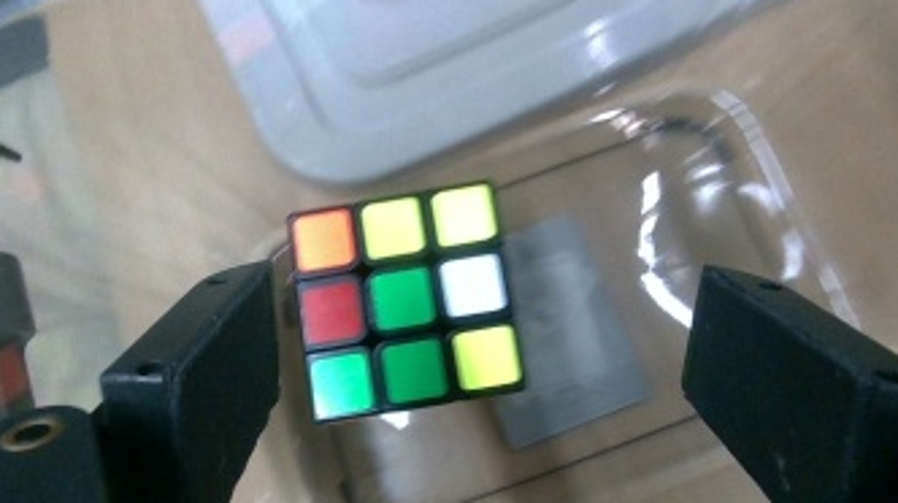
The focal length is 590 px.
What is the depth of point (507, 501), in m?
0.20
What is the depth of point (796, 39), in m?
0.22
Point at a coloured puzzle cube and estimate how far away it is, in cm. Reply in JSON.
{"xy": [409, 342], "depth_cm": 15.5}
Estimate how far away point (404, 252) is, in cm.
16.0
